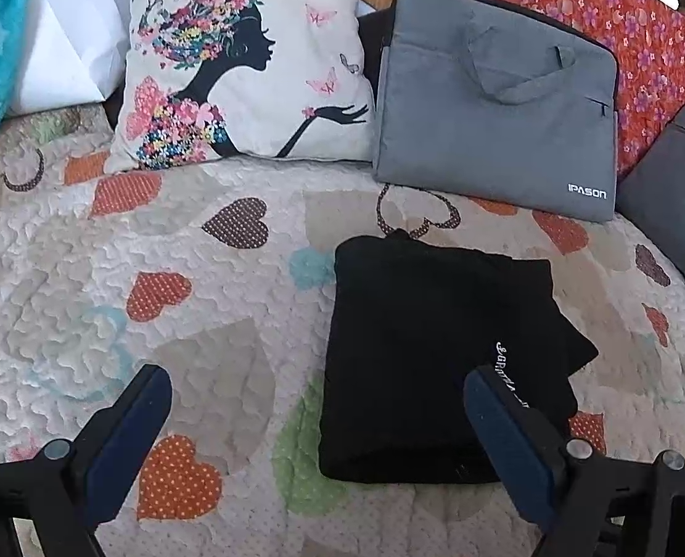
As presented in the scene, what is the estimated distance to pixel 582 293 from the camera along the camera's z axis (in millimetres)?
357

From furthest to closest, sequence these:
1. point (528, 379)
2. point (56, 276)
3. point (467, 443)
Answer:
point (56, 276) > point (528, 379) > point (467, 443)

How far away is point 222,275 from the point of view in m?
0.333

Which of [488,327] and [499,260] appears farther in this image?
[499,260]

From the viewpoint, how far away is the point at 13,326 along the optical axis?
0.781 feet

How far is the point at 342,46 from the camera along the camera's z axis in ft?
1.379

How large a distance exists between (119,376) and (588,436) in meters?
0.359

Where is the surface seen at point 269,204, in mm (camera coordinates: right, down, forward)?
(-81, -82, 412)

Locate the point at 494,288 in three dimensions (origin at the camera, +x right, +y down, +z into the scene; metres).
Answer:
(0.117, 0.008, 0.277)

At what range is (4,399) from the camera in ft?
0.627

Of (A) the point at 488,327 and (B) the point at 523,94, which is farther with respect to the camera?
(B) the point at 523,94

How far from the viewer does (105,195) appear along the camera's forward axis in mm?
380

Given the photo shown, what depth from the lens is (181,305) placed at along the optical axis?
30.2 cm

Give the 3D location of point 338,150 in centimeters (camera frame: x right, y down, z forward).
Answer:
(-0.4, -16.2, 46.2)

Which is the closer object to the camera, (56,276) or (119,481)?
(119,481)

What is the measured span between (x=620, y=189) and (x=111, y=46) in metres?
0.920

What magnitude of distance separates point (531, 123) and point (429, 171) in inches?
6.63

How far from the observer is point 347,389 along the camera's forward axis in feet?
0.710

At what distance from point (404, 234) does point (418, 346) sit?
187mm

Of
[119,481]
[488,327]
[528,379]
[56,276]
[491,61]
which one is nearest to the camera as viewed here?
[119,481]

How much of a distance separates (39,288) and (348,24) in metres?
0.473

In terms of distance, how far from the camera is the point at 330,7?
400mm

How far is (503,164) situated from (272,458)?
1.429ft
